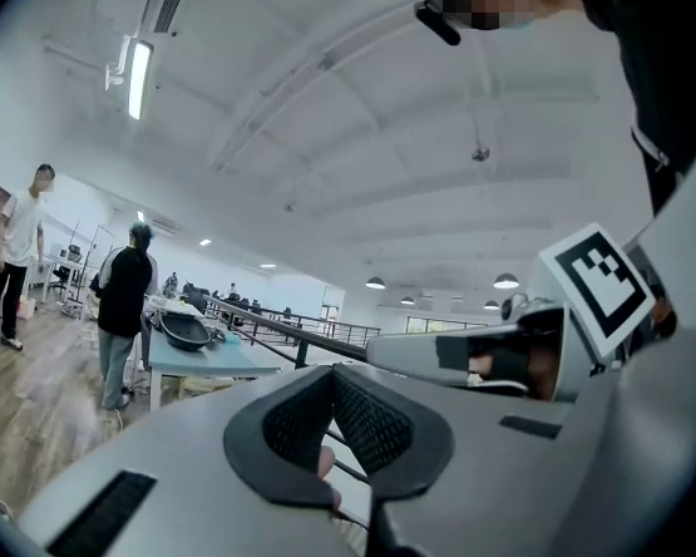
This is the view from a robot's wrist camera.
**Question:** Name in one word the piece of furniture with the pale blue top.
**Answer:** table

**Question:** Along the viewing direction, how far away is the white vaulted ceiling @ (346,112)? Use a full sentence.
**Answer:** From the viewpoint of this photo, the white vaulted ceiling @ (346,112) is 1.99 meters away.

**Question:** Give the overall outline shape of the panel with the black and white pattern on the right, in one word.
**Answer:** square

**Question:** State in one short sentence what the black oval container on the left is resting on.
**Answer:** The black oval container is on a light blue table.

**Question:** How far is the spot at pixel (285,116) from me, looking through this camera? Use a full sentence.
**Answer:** Relative to the camera, the spot at pixel (285,116) sits at a depth of 2.02 meters.

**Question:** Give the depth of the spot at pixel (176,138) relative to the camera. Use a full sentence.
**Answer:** In camera coordinates, the spot at pixel (176,138) has a depth of 1.96 meters.

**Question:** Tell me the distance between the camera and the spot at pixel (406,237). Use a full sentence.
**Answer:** The spot at pixel (406,237) lies at roughly 4.73 meters from the camera.

